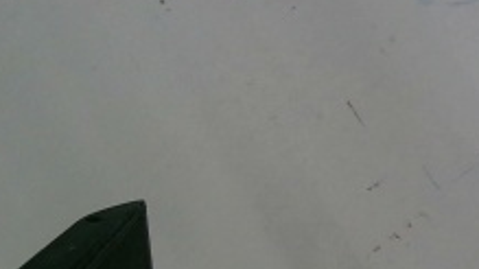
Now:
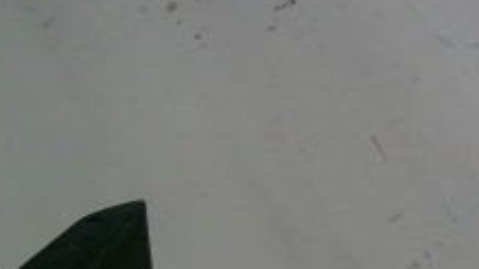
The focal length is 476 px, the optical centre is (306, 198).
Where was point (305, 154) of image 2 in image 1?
[276, 121]
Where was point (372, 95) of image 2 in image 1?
[348, 58]
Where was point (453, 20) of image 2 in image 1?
out of view
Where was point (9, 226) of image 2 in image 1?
out of view
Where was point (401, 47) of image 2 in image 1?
[377, 7]
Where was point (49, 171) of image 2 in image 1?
[8, 145]
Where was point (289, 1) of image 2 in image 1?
out of view
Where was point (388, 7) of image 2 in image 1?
out of view
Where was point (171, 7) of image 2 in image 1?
out of view
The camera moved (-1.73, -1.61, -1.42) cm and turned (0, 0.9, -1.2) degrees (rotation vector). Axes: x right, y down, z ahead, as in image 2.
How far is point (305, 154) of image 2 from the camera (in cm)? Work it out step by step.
Same point in image 1: (276, 121)
Lens distortion: small
With the camera's turn undone = (276, 121) rotated by (0, -0.9, 1.2) degrees = (270, 120)
Disparity in x = 270 - 305 = -35 px
Pixels from centre = 270 - 306 = -36 px
Depth = (focal length * move right - pixels from centre * move ahead) / disparity = (476 * (-1.73) - (-36) * (-1.42)) / (-35) = (-823.48 - 51.12) / (-35) = -874.6 / (-35) = 25.0 cm
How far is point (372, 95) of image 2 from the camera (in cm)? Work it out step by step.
Same point in image 1: (348, 58)
Lens distortion: small
With the camera's turn undone = (348, 58) rotated by (0, -0.9, 1.2) degrees = (343, 59)
Disparity in y = 59 - 95 = -36 px
Pixels from centre = 59 - 198 = -139 px
Depth = (focal length * move down - pixels from centre * move ahead) / disparity = (476 * (-1.61) - (-139) * (-1.42)) / (-36) = (-766.36 - 197.38) / (-36) = -963.74 / (-36) = 26.8 cm
